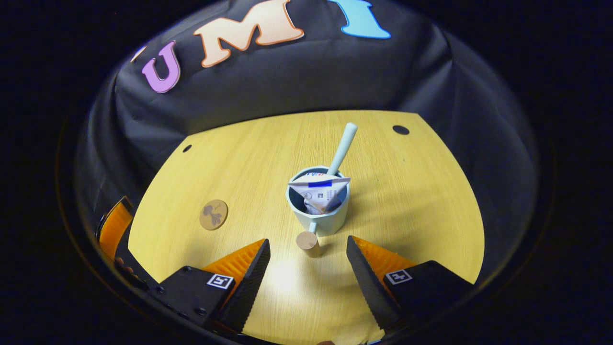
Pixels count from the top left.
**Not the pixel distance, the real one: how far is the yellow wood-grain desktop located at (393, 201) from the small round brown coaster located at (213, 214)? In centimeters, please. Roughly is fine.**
Close to 37 centimeters.

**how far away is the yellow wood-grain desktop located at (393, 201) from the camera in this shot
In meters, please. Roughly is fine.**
0.25 meters from the camera.

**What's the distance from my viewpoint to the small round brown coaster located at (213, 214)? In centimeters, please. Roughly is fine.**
The small round brown coaster located at (213, 214) sits about 29 centimeters away.

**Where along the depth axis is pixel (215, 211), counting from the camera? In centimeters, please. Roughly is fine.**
I'd estimate 29 centimeters.

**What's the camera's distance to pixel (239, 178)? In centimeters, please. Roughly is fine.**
Estimated at 36 centimeters.

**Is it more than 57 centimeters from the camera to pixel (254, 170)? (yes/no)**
no

